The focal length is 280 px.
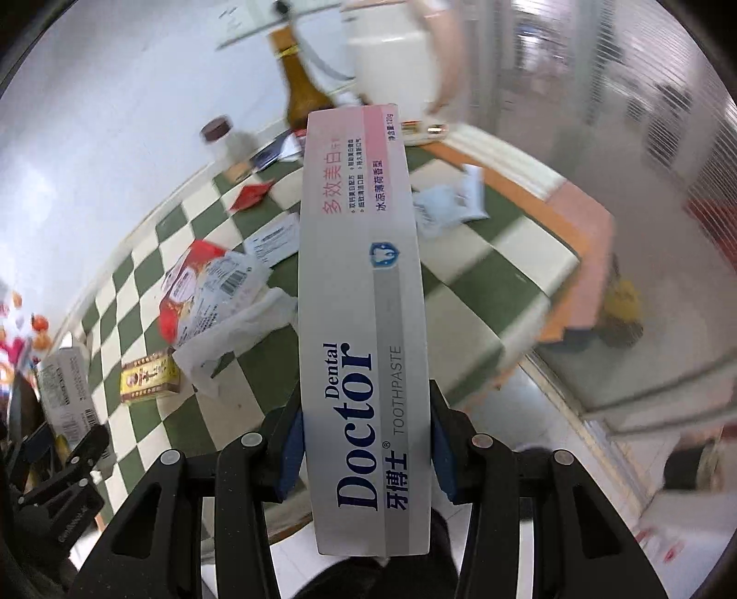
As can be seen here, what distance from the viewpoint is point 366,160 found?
0.366ft

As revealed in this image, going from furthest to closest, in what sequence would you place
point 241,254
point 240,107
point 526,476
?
point 240,107 → point 241,254 → point 526,476

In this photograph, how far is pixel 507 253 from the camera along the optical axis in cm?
25.5

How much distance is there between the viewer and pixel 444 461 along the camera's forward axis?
0.075 m

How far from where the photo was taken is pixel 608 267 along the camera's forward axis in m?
0.288

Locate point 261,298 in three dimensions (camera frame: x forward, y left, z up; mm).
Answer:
(297, 112, 17)

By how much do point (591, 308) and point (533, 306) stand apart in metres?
0.234

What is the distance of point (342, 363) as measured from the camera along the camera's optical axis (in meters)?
0.098

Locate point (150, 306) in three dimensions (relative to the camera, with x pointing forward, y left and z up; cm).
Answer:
(35.8, 33.8, 1.2)

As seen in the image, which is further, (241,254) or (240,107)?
(240,107)

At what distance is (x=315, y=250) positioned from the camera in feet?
0.348

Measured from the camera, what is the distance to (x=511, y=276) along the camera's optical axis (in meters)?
0.243

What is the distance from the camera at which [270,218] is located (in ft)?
1.176

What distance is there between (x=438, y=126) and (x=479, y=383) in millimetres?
347

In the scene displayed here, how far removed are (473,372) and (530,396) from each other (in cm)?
84.4

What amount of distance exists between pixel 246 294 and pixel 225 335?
0.174 ft

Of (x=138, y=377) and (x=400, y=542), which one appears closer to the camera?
(x=400, y=542)

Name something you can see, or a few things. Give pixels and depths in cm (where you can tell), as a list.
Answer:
- white tissue (239,331): 28.4 cm
- brown bottle (301,96): 30.4 cm
- yellow box (149,376): 29.6 cm
- plastic pouch (449,208): 29.3 cm
- white kettle (396,60)
- jar (225,138): 37.2 cm
